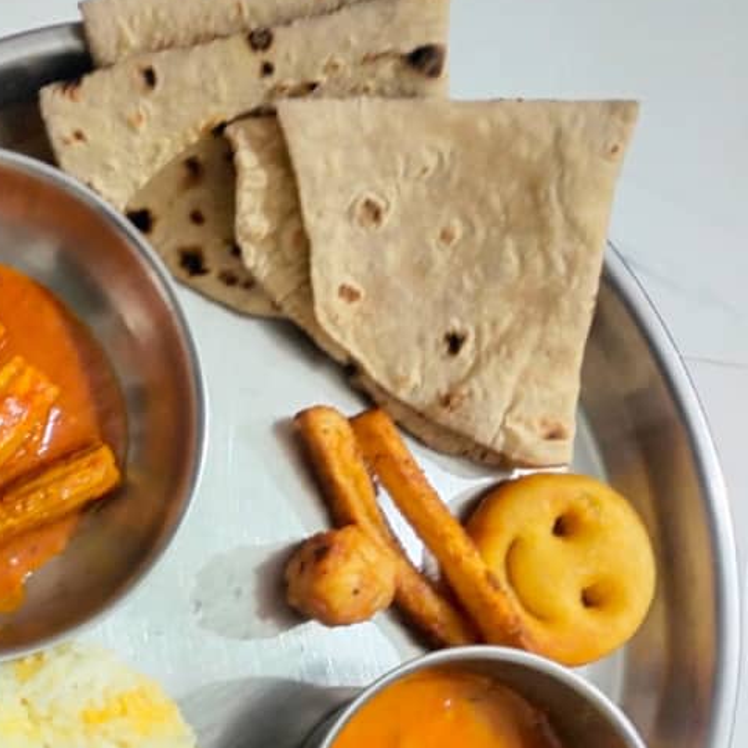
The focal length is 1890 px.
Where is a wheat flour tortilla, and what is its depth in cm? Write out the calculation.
Pixel: (242, 83)
Opposite edges: (50, 141), (444, 17)
Span in pixels = √((444 - 50)² + (141 - 17)²) = 413 px
Physical span ≈ 10.6 cm
Depth = focal length × physical span / span in pixels = 1890 × 10.6 / 413 = 48.5 cm
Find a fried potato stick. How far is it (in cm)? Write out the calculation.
Pixel: (367, 512)
Opposite edges: (304, 410), (450, 643)
Span in pixels = √((450 - 304)² + (643 - 410)²) = 275 px
Physical span ≈ 7.2 cm
Depth = focal length × physical span / span in pixels = 1890 × 7.2 / 275 = 49.5 cm
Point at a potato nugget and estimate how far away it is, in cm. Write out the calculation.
Pixel: (568, 561)
Opposite edges: (512, 481), (624, 643)
Span in pixels = √((624 - 512)² + (643 - 481)²) = 197 px
Physical span ≈ 5.2 cm
Depth = focal length × physical span / span in pixels = 1890 × 5.2 / 197 = 49.9 cm
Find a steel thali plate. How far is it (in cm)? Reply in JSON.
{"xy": [222, 669], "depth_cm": 49.4}
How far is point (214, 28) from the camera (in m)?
0.491
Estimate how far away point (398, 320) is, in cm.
49.3
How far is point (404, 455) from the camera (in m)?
0.497
